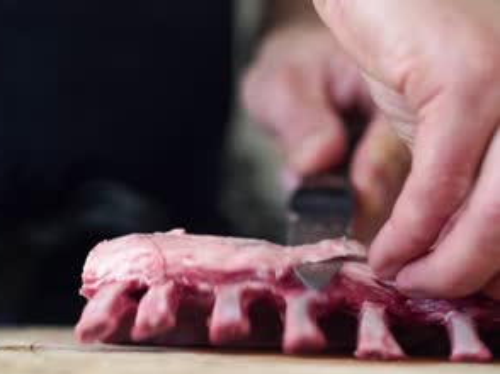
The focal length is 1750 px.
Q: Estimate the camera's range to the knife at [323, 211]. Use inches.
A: Maybe 27.5in.
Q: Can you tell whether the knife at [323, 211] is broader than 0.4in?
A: Yes.
